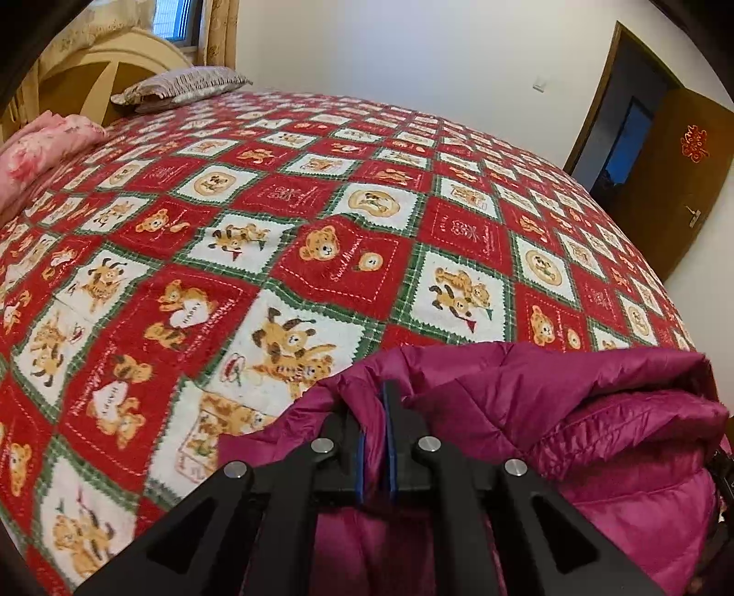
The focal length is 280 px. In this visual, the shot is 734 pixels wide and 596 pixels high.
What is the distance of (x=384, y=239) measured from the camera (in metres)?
0.219

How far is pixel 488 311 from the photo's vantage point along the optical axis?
189mm

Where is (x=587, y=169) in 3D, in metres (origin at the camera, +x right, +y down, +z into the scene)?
(2.856, -1.916, 2.504)

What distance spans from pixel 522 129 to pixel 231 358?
2.102 metres

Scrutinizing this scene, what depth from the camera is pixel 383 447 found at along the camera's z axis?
0.278 ft

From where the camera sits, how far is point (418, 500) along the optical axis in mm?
65

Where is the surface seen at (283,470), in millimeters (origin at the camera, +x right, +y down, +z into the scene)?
(-23, 41, 65)

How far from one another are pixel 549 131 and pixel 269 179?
6.734 ft

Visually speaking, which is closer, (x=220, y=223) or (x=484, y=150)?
(x=220, y=223)

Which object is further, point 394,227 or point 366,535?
point 394,227

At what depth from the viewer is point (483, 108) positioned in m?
1.356

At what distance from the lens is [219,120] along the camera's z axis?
444mm

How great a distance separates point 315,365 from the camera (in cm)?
14.4

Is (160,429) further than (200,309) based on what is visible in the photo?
No

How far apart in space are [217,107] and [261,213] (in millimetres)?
713

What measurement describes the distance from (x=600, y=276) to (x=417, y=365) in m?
0.326

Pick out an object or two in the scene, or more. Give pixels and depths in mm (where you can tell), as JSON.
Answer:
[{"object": "pink quilt", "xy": [41, 142]}, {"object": "red bear-print bedspread", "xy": [275, 229], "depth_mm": 216}, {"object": "magenta quilted puffer jacket", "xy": [574, 413]}, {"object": "wooden door", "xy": [665, 184]}, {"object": "grey pillow", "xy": [184, 85]}]

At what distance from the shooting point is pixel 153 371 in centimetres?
12.3
